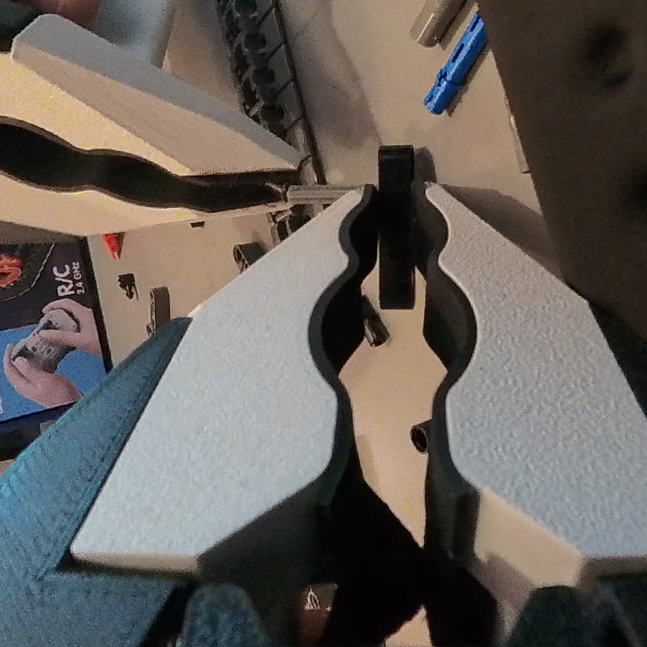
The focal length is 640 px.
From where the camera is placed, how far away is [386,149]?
5.74 inches

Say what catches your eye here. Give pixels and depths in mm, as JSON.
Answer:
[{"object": "short black beam", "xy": [395, 232], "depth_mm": 147}]

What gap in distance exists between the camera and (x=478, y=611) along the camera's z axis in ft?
0.456

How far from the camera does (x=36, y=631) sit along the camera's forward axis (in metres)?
0.064

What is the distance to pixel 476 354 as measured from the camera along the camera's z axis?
3.42 inches

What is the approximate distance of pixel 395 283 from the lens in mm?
150
